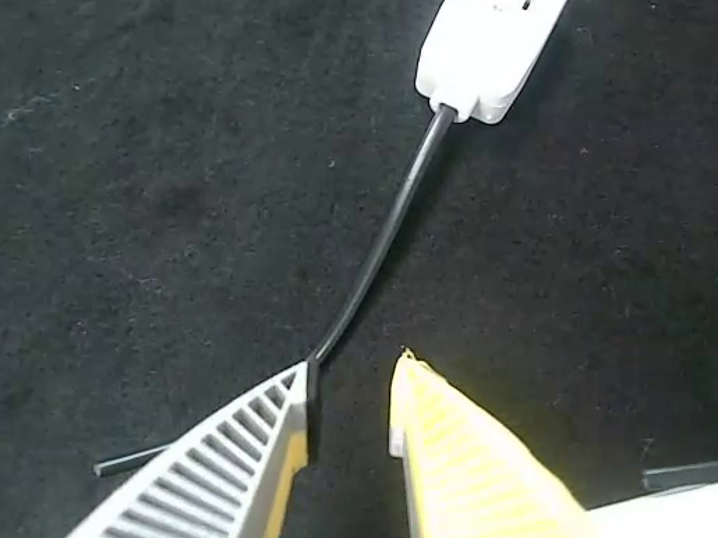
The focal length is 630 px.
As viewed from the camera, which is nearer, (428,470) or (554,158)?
(428,470)

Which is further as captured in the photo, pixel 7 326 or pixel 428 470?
pixel 7 326

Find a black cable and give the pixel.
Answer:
(377,247)

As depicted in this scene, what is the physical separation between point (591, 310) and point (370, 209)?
0.06m

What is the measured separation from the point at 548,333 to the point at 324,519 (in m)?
0.07

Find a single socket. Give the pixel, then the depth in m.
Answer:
(497,17), 0.177 m

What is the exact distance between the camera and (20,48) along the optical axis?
184mm

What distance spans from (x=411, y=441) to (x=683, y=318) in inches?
3.87

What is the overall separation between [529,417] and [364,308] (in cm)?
4.9

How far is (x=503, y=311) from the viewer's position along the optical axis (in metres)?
0.17

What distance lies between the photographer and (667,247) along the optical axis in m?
0.18

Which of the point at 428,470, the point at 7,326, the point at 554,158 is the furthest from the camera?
the point at 554,158

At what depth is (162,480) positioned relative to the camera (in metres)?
0.09

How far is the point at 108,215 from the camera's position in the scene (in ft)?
0.55

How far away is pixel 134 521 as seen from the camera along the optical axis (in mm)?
85

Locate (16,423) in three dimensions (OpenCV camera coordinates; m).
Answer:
(-0.083, 0.037, 0.151)

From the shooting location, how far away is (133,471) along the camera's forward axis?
149 mm

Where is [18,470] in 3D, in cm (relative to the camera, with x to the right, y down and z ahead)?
(-8.0, 4.7, 14.7)

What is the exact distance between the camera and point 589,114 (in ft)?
0.62
